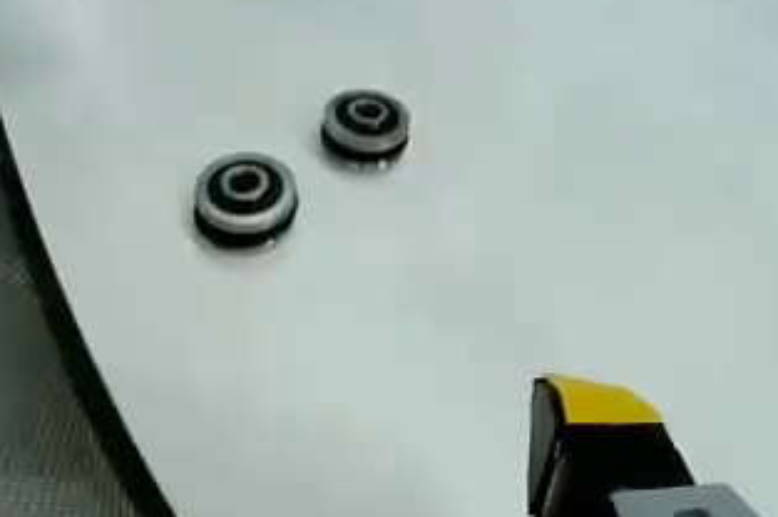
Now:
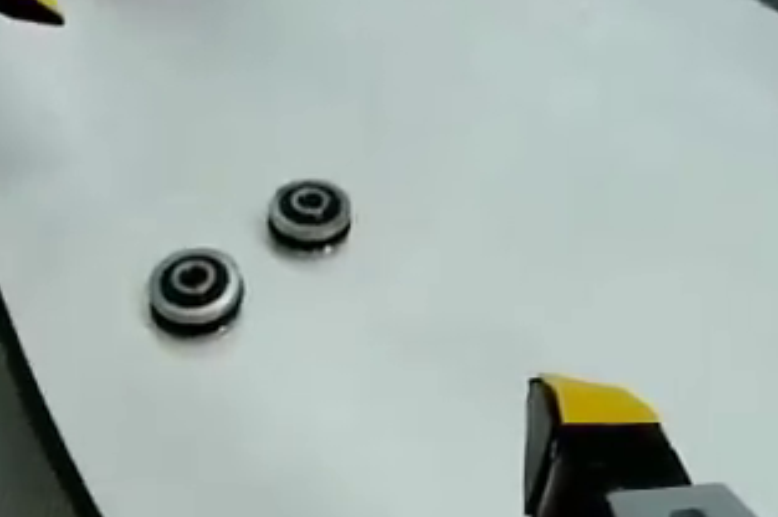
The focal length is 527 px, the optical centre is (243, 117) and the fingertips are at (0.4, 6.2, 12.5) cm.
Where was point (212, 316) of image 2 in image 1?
[262, 226]
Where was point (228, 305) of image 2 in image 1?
[280, 215]
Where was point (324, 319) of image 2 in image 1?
[375, 242]
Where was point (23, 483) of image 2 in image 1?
[44, 416]
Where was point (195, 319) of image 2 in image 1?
[244, 228]
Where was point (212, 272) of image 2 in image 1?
[264, 178]
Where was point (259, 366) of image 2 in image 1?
[308, 287]
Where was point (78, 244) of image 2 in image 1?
[114, 153]
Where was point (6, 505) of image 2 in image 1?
[24, 440]
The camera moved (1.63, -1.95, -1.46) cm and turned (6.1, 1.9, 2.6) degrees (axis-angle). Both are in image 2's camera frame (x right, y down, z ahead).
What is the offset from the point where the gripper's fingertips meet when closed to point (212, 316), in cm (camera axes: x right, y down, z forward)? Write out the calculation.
In image 1: (262, 226)
Lens distortion: small
Without the rotation = (262, 226) rotated by (-6.1, -1.9, -2.6) degrees = (251, 285)
Shift in x = 251 - 212 = 39 px
Pixels from centre = 251 - 243 = 8 px
Depth = (focal length * move right - pixels from centre * move ahead) / shift = (527 * 1.63 - 8 * (-1.46)) / 39 = (859.01 - (-11.68)) / 39 = 870.69 / 39 = 22.3 cm
Right of the camera ~ -1.4 cm
Down from the camera ~ 8.9 cm
Offset = (right, down, depth) - fingertips = (-1.4, 8.9, 22.3) - (0.4, 6.2, 12.5) = (-1.8, 2.7, 9.8) cm
Between the fingers? no
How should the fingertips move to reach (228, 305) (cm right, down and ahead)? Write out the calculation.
In image 1: (280, 215)
Lens distortion: small
Without the rotation = (280, 215) rotated by (-6.1, -1.9, -2.6) degrees = (269, 273)
Shift in x = 269 - 228 = 41 px
Pixels from centre = 269 - 243 = 26 px
Depth = (focal length * move right - pixels from centre * move ahead) / shift = (527 * 1.63 - 26 * (-1.46)) / 41 = (859.01 - (-37.96)) / 41 = 896.97 / 41 = 21.9 cm
Right of the camera ~ -0.6 cm
Down from the camera ~ 8.2 cm
Offset = (right, down, depth) - fingertips = (-0.6, 8.2, 21.9) - (0.4, 6.2, 12.5) = (-1.0, 2.0, 9.4) cm
Between the fingers? no
